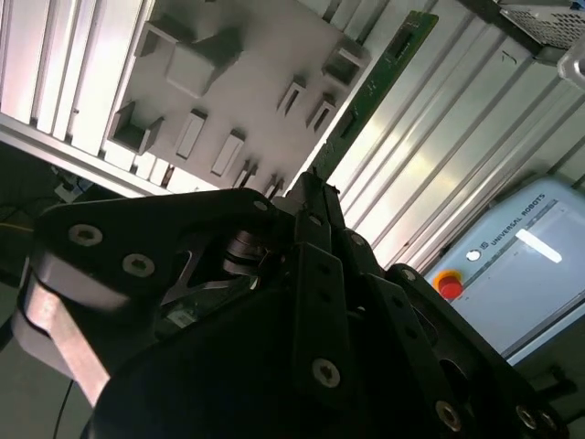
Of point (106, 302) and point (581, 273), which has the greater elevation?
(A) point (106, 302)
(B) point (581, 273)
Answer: (A) point (106, 302)
